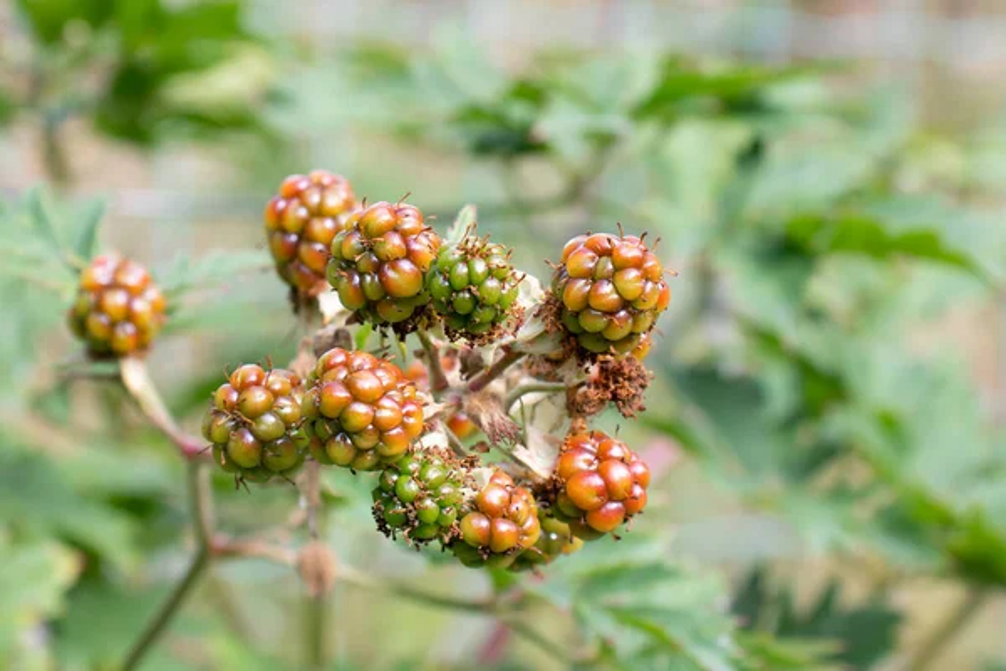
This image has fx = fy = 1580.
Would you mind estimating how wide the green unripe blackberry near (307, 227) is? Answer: about 1.1 centimetres
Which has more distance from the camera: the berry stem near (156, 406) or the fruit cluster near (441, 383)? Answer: the berry stem
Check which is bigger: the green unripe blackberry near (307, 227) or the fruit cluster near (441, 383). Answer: the fruit cluster
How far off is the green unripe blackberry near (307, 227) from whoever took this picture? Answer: about 24.1 centimetres
